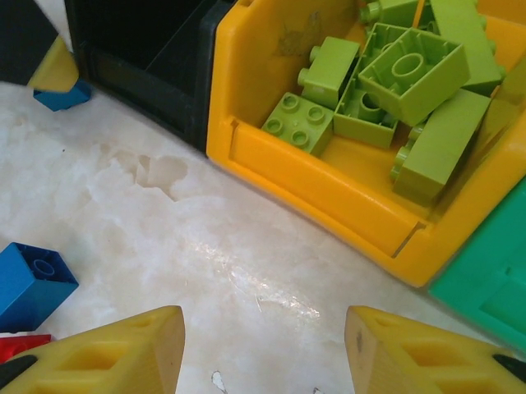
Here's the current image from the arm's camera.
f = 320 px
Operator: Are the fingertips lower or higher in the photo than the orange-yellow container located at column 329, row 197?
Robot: lower
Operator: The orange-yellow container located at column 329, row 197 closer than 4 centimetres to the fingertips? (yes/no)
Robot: no
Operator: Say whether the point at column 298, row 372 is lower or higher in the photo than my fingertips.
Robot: lower
